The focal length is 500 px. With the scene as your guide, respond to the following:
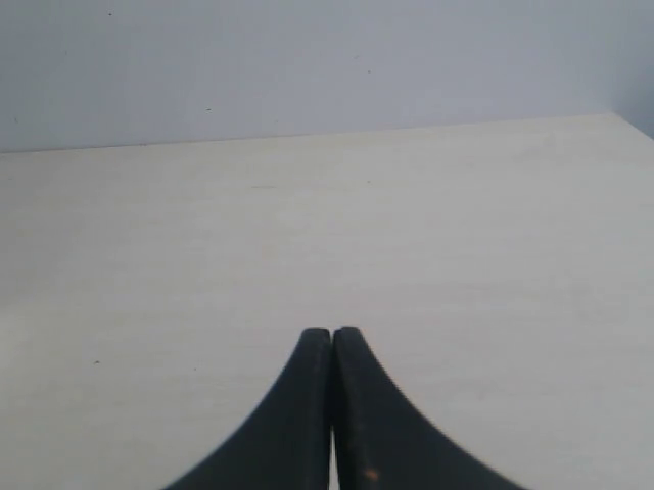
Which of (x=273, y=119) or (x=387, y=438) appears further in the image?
(x=273, y=119)

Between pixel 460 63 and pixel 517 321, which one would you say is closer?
pixel 517 321

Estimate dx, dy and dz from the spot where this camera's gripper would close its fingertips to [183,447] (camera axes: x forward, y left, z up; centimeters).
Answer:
(17.4, 8.4, -9.5)

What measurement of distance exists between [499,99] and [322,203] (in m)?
0.336

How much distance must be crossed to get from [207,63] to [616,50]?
0.535 m

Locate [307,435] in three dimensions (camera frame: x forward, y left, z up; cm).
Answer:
(7.4, 0.3, -3.1)

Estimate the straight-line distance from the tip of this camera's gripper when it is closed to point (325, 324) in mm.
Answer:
256

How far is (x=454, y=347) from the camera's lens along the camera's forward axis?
35.5 centimetres

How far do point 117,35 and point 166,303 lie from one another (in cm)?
39.1

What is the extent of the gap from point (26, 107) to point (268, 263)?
45.1 centimetres

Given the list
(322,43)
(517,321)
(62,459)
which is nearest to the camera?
(62,459)

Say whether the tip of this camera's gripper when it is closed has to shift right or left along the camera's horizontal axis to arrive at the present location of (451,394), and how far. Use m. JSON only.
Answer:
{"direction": "right", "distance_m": 0.079}

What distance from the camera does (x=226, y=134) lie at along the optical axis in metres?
0.700

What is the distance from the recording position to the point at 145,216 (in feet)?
1.633

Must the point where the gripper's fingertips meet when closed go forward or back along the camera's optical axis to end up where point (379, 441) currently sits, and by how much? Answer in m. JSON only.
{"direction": "back", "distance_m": 0.048}

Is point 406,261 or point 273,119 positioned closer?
point 406,261

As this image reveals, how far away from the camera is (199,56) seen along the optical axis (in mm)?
639

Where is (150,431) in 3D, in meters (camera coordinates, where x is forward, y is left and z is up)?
(0.303, 0.104, -0.123)

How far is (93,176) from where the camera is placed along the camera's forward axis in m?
0.574

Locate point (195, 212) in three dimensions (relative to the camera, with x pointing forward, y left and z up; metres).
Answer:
(0.504, 0.130, 0.013)

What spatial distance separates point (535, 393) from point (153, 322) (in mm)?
269

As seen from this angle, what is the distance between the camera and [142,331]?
14.53 inches

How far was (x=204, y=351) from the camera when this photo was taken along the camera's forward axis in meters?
0.351

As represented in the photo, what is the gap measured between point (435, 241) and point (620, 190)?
0.765 ft

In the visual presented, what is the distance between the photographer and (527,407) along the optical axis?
1.033ft

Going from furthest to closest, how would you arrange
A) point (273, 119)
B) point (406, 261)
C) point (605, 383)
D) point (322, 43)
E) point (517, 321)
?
1. point (273, 119)
2. point (322, 43)
3. point (406, 261)
4. point (517, 321)
5. point (605, 383)

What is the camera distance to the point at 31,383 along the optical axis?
332mm
